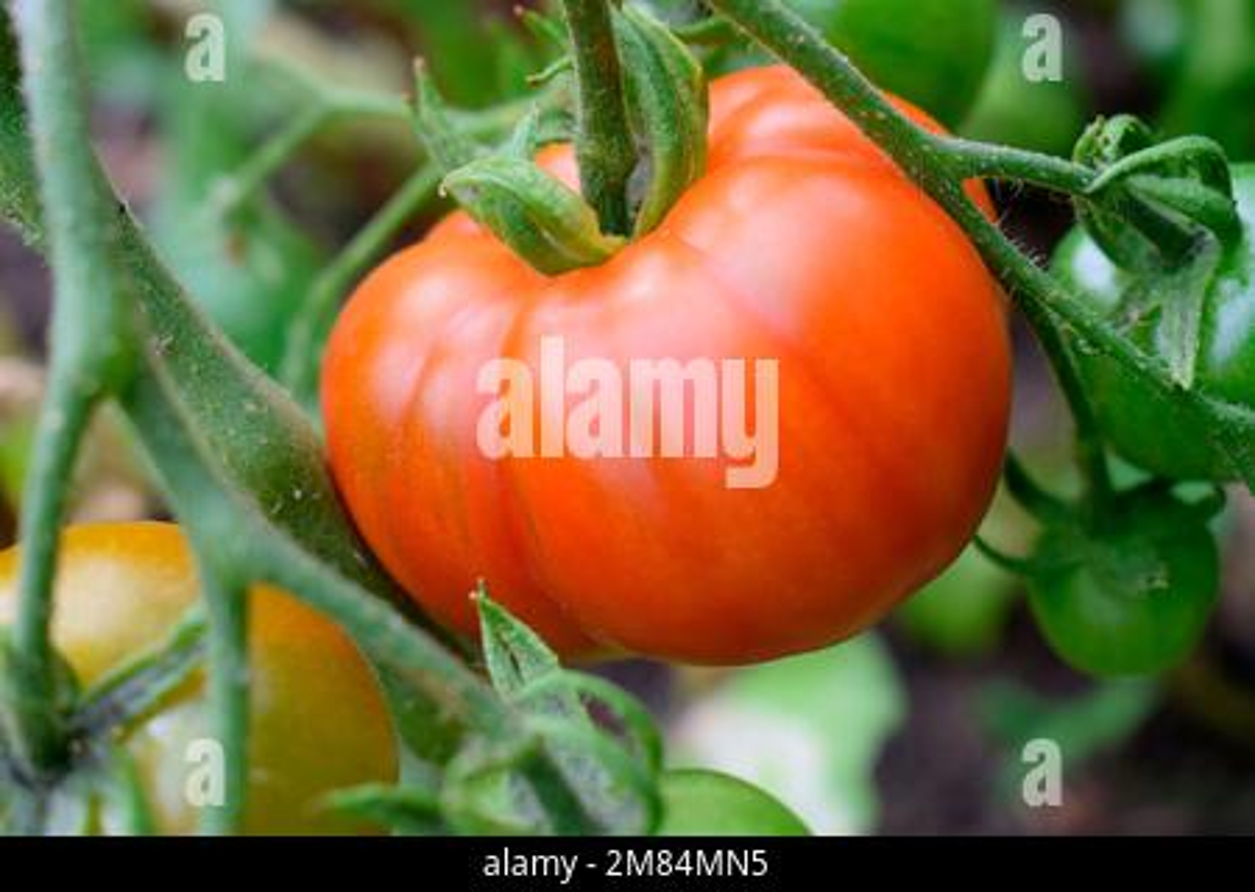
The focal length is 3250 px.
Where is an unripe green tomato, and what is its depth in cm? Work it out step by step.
Location: (1128, 589)
Endpoints: (1047, 636), (1214, 539)
Size in the image = sqrt((1214 - 1047)^2 + (636 - 539)^2) = 193 px
Real size: about 3.0 cm
Depth = focal length * real size / size in the image = 3250 * 3.0 / 193 = 50.5 cm
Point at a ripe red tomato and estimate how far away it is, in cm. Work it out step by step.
Location: (693, 296)
Endpoints: (341, 486), (1005, 324)
Size in the image = sqrt((1005 - 341)^2 + (486 - 324)^2) = 683 px
Real size: about 9.1 cm
Depth = focal length * real size / size in the image = 3250 * 9.1 / 683 = 43.3 cm
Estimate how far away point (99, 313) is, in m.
0.380
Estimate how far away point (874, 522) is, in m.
0.430
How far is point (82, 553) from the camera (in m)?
0.448
